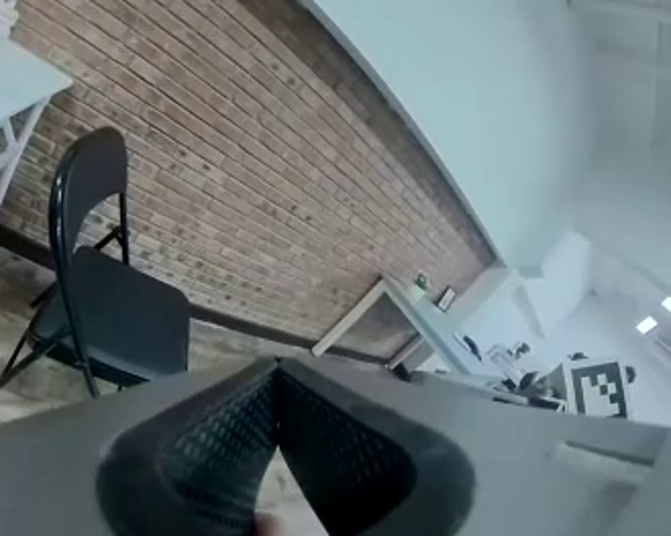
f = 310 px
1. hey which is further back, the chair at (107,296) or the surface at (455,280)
When the chair at (107,296) and the surface at (455,280) are compared by camera distance, the farther is the surface at (455,280).
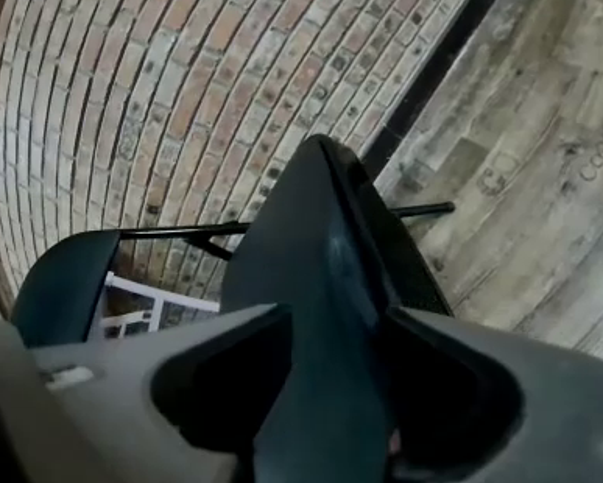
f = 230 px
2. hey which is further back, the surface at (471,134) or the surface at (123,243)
When the surface at (471,134) and the surface at (123,243) are compared by camera distance, the farther is the surface at (123,243).
